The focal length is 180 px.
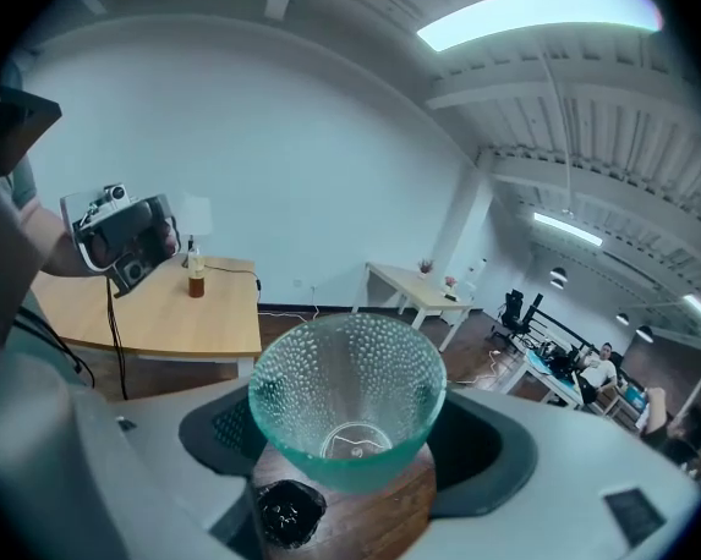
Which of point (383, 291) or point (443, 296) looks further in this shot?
point (383, 291)

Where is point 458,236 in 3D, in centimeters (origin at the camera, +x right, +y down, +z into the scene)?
(150.2, -62.0, 234.3)

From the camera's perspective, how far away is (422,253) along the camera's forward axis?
247.4cm

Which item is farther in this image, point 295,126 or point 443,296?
point 443,296

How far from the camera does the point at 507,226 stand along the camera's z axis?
10.475ft

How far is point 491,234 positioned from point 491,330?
2002 mm

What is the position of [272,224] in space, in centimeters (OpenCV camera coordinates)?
(-67.4, -48.6, 149.7)

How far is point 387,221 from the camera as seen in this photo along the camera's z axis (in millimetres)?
2000

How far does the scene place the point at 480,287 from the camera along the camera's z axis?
3.677 m

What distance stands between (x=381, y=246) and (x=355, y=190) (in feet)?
2.325

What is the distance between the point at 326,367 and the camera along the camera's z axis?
92mm

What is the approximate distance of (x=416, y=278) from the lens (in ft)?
6.946

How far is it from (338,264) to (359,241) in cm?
33.5

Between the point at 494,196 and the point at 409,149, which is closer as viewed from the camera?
the point at 409,149

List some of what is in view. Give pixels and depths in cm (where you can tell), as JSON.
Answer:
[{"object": "cup", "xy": [346, 377], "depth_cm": 9.3}, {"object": "bin", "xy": [290, 515]}]

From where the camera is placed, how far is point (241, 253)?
148.1 centimetres

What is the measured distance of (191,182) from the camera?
105.7 centimetres

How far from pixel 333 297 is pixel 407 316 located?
49.38 inches
